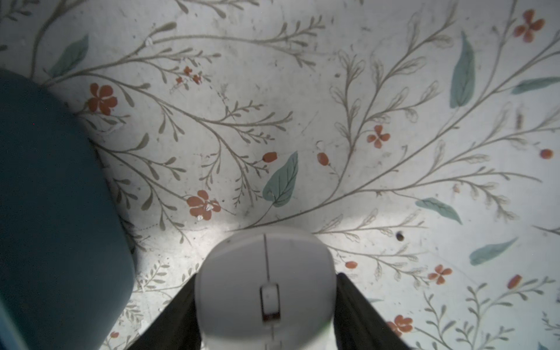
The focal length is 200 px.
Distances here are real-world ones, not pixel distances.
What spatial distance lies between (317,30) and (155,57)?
8.3cm

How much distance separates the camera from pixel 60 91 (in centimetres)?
10.3

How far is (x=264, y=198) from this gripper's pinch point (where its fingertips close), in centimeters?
4.3

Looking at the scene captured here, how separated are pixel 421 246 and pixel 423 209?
0.083ft

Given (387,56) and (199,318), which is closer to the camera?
(199,318)

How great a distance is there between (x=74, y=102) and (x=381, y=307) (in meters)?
0.23

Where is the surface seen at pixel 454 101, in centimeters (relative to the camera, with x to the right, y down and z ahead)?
(10.1, -3.6, 10.8)

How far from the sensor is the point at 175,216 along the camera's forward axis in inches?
4.78

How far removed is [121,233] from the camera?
0.370ft

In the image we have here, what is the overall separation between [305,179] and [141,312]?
5.68 inches

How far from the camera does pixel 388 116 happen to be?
4.31 inches

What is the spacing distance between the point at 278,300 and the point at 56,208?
96 millimetres

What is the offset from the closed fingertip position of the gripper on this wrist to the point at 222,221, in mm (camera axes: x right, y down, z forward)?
(-31, -22, 27)

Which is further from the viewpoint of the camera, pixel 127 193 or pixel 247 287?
pixel 127 193

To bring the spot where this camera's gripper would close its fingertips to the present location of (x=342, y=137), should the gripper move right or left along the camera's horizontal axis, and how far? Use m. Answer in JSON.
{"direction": "right", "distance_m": 0.040}

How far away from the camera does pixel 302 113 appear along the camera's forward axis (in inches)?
4.26

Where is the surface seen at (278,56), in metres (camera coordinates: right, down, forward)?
(0.004, -0.055, 0.101)

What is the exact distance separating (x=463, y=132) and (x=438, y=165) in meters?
0.02

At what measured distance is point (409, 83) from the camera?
4.15 inches

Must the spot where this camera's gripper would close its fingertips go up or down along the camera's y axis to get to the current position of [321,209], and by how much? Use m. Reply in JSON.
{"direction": "up", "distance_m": 0.029}

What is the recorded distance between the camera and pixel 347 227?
12.6 centimetres

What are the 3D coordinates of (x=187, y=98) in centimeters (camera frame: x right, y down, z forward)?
(-4.5, -3.6, 10.6)

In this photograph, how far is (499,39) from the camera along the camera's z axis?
10.1 cm

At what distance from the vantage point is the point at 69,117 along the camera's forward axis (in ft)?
0.32
